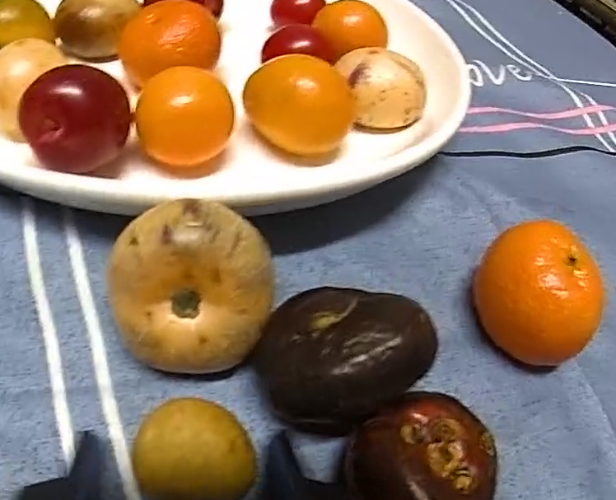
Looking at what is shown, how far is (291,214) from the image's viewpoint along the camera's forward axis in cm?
17.9

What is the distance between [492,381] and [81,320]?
12.7 centimetres

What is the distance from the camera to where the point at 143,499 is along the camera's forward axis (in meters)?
0.107

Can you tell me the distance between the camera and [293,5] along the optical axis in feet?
0.810

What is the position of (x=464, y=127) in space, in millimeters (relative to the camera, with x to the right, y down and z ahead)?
(79, -61, 239)

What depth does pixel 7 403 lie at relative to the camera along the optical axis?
0.374 feet

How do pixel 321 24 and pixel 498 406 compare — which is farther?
pixel 321 24

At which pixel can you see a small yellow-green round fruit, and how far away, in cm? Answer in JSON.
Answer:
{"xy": [195, 468], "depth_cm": 9.8}

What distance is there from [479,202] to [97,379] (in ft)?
0.522

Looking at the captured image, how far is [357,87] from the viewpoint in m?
0.197

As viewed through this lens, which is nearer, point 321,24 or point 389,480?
point 389,480

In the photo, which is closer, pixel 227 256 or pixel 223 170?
pixel 227 256

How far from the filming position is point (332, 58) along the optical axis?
0.216 m

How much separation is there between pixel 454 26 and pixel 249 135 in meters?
0.214

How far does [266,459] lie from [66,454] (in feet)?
0.170

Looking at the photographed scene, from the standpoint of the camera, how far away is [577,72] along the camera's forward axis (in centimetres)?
32.7

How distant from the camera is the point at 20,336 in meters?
0.128

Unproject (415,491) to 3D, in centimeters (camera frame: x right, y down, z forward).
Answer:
(2.6, 5.2, 10.3)
